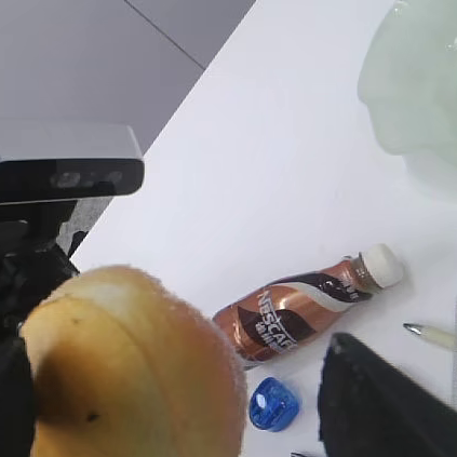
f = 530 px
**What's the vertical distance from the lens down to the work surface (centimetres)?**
40

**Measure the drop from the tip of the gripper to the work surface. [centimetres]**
32

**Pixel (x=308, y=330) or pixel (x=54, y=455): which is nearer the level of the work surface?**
pixel (x=308, y=330)

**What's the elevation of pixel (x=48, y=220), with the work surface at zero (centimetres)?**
32

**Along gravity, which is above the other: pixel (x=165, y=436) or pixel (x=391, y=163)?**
pixel (x=165, y=436)

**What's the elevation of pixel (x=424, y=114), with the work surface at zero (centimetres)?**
2

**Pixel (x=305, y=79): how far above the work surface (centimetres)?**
0

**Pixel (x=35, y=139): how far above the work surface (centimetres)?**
34

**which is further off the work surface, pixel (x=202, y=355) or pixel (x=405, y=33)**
pixel (x=202, y=355)

